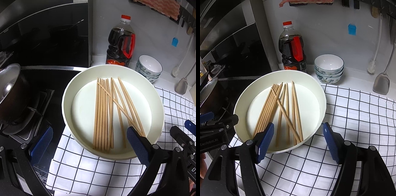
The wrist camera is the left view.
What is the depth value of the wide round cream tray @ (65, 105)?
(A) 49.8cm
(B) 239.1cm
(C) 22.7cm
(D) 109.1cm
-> (C) 22.7cm
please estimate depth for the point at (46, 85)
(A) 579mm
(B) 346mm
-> (B) 346mm
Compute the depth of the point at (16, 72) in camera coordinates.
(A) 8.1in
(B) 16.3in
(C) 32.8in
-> (A) 8.1in
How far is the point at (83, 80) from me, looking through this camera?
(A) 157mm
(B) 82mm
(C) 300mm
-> (C) 300mm
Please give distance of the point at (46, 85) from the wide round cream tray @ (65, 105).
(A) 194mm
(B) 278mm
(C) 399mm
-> (A) 194mm
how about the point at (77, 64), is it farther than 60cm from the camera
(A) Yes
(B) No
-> (B) No
